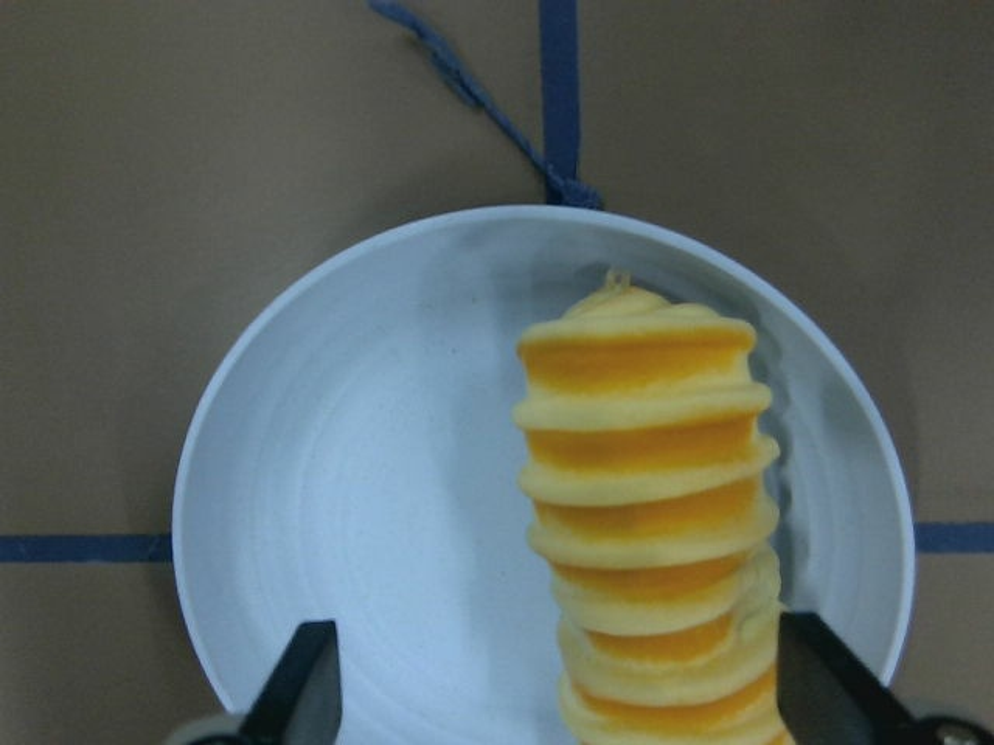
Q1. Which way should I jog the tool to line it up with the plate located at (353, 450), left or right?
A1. left

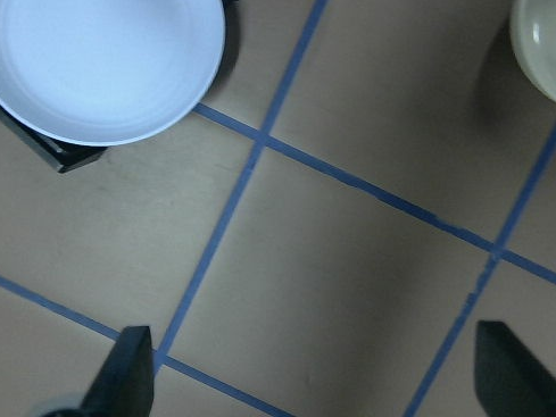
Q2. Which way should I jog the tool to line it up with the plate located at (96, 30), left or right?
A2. left

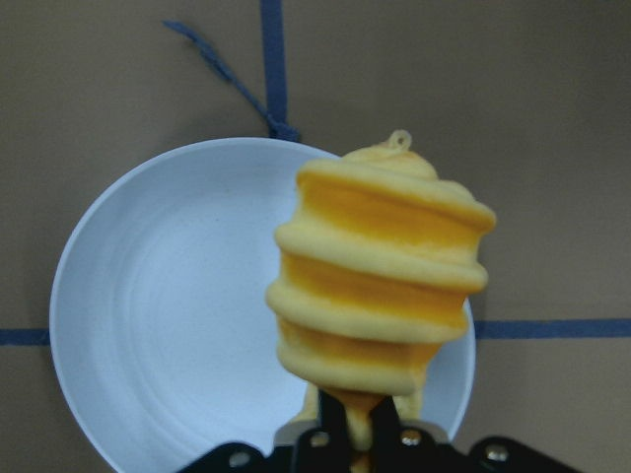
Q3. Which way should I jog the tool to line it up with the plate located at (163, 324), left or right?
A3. left

